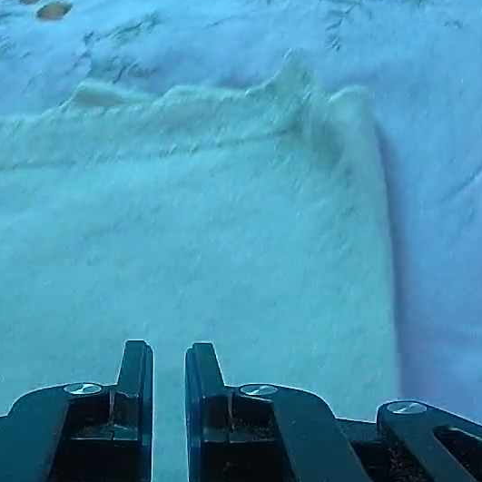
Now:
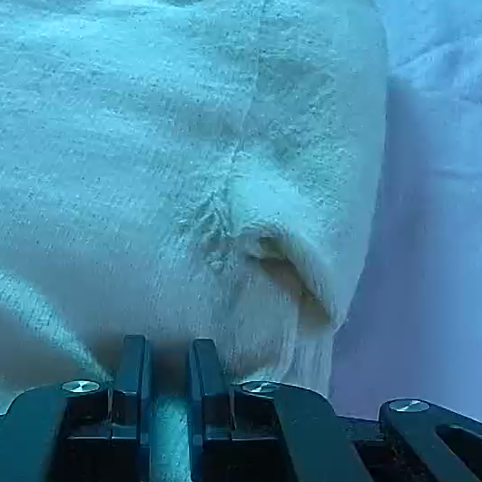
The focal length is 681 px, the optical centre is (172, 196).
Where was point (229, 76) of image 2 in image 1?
moved
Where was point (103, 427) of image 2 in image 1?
on the gripper
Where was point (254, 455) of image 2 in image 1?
on the gripper
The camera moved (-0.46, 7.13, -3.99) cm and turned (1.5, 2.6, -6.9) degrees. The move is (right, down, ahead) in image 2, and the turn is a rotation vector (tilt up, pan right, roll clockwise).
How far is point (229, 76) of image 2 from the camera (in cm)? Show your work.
Match in image 1: it moved, so can't triangulate
Depth by eye ≈ 22.1 cm
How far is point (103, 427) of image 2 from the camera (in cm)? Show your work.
Match in image 1: it moves with the camera, so can't triangulate
Depth by eye ≈ 9.3 cm
